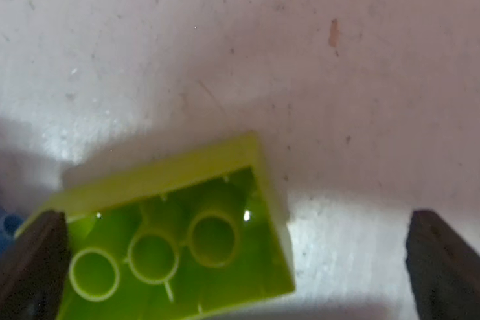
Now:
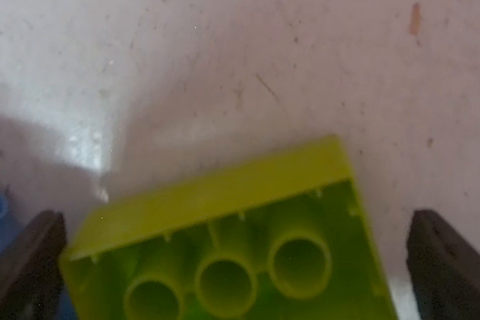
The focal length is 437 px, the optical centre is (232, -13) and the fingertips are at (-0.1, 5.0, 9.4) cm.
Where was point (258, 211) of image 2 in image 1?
[180, 194]
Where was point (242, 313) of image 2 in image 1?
[167, 279]
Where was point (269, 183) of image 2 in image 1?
[188, 170]
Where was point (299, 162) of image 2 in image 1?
[217, 152]
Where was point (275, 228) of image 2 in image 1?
[194, 209]
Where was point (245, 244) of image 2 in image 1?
[173, 222]
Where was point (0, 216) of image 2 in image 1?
out of view
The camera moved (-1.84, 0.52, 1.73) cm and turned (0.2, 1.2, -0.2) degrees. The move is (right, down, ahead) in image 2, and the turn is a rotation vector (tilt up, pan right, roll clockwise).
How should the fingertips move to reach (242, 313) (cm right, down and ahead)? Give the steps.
Match in image 1: (167, 279)
Lens distortion: small
Without the rotation = (167, 279) rotated by (-0.2, -1.2, 0.2) degrees = (156, 282)
Disparity in x = 156 - 242 = -86 px
Pixels from centre = 156 - 232 = -76 px
Depth = (focal length × move right - pixels from centre × move ahead) / disparity = (437 × (-1.84) - (-76) × 1.73) / (-86) = (-804.08 - (-131.48)) / (-86) = -672.6 / (-86) = 7.8 cm
Right of the camera ≈ 0.2 cm
Down from the camera ≈ 5.5 cm
Offset = (right, down, depth) - fingertips = (0.2, 5.5, 7.8) - (-0.1, 5.0, 9.4) = (0.3, 0.5, -1.6) cm
Between the fingers? yes
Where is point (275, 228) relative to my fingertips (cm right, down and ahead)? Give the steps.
Match in image 1: (194, 209)
Lens distortion: small
Without the rotation = (194, 209) rotated by (-0.2, -1.2, 0.2) degrees = (184, 211)
Disparity in x = 184 - 275 = -91 px
Pixels from centre = 184 - 232 = -48 px
Depth = (focal length × move right - pixels from centre × move ahead) / disparity = (437 × (-1.84) - (-48) × 1.73) / (-91) = (-804.08 - (-83.04)) / (-91) = -721.04 / (-91) = 7.9 cm
Right of the camera ≈ 0.8 cm
Down from the camera ≈ 4.1 cm
Offset = (right, down, depth) - fingertips = (0.8, 4.1, 7.9) - (-0.1, 5.0, 9.4) = (0.9, -0.9, -1.5) cm
Between the fingers? maybe
